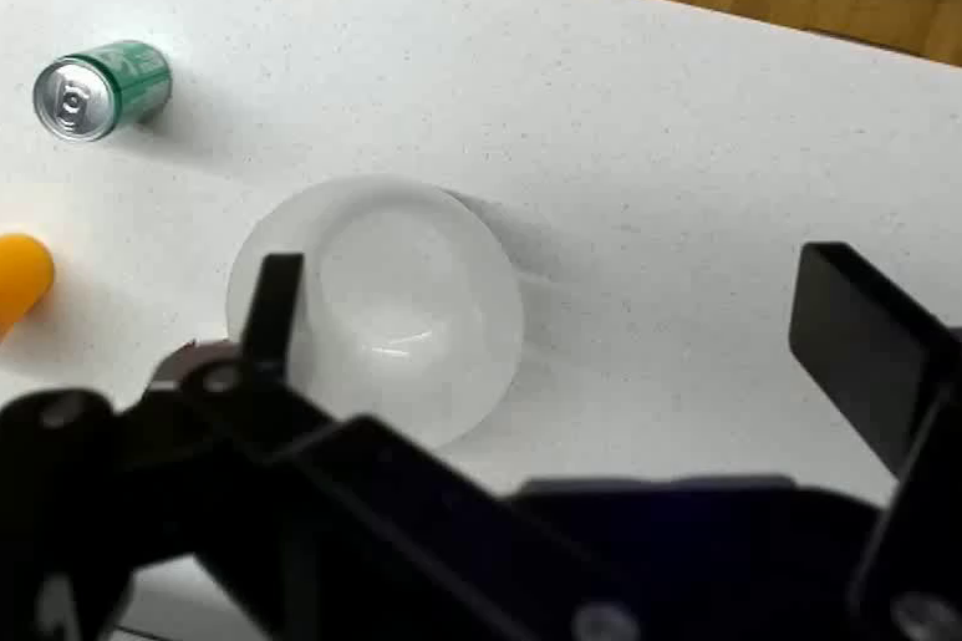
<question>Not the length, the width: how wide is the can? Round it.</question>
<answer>5cm wide.</answer>
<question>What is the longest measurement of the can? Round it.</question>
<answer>It comes to about 10cm.</answer>
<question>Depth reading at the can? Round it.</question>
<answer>Estimated at 57cm.</answer>
